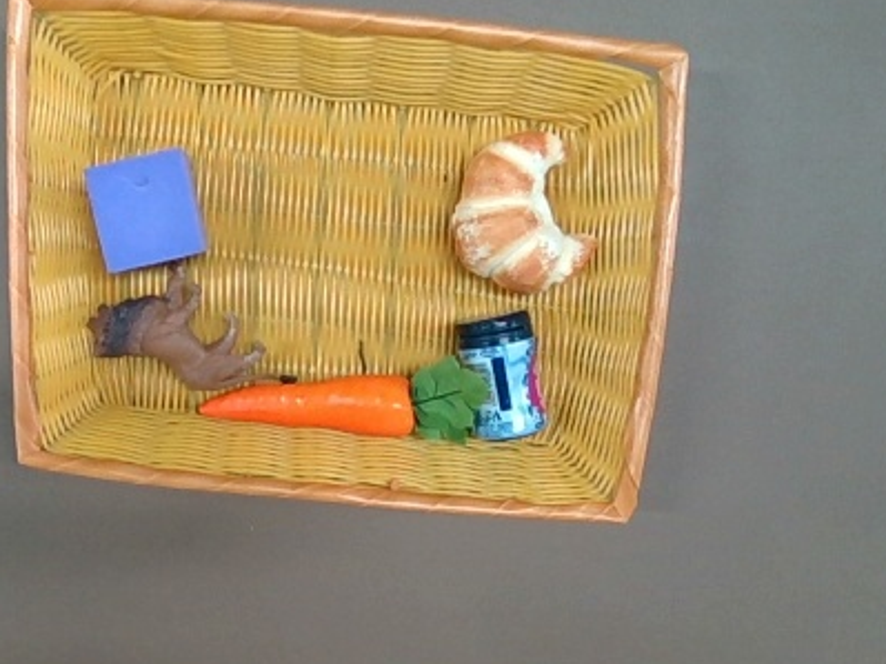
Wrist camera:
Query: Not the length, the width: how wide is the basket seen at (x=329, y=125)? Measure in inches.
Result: roughly 15.5 inches
